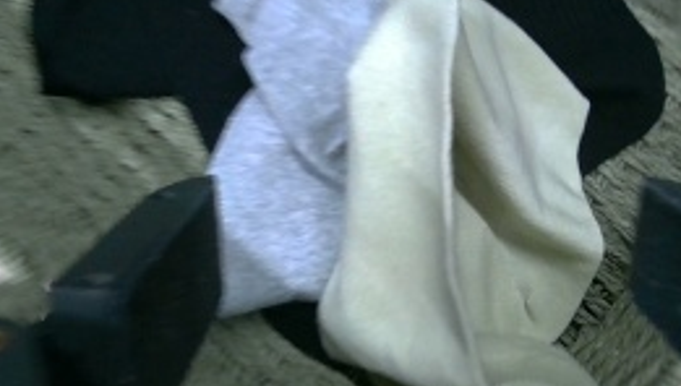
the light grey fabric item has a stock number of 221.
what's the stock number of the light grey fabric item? 221
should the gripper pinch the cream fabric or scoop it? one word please pinch
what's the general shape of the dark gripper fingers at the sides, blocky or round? blocky and angular
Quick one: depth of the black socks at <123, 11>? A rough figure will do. The depth is 23 centimetres.
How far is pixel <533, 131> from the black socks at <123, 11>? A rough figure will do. They're about 17 centimetres apart.
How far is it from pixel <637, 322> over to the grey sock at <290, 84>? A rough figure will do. Roughly 14 centimetres.
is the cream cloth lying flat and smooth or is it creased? creased and folded
